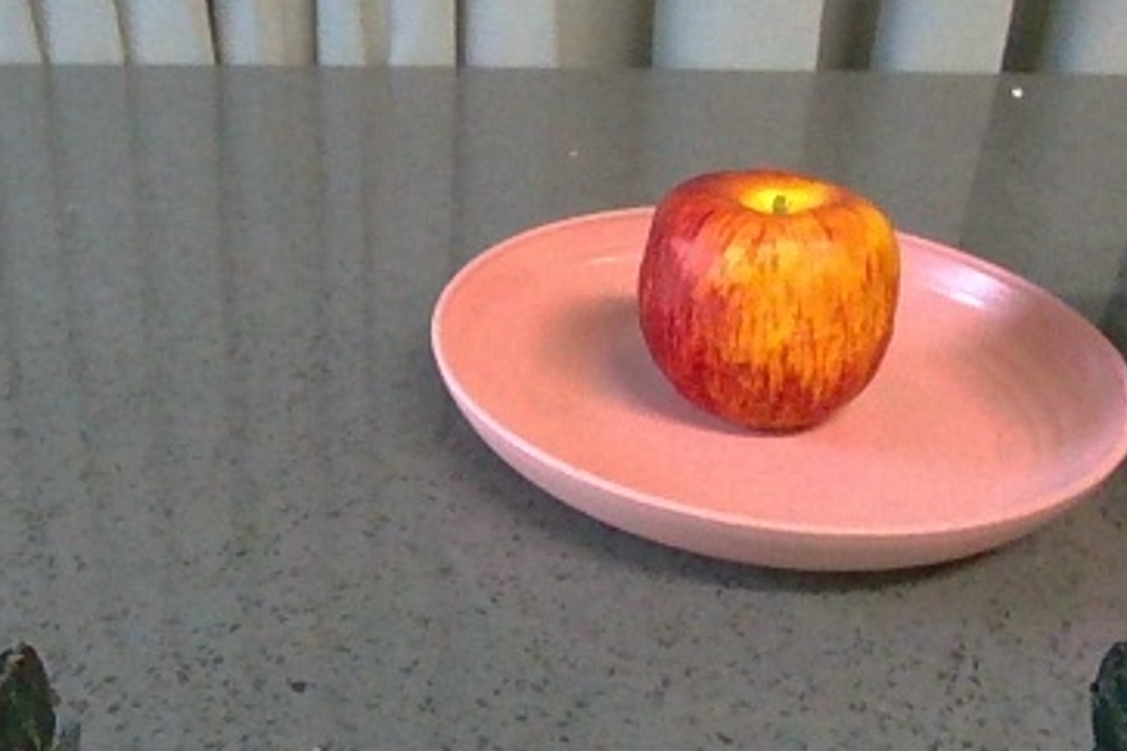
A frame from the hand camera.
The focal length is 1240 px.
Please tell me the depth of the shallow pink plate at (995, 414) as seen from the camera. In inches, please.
13.9in
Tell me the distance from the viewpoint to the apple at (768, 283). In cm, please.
31.7cm
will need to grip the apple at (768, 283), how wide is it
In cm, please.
6.8cm
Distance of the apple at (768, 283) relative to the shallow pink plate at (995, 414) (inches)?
3.6in
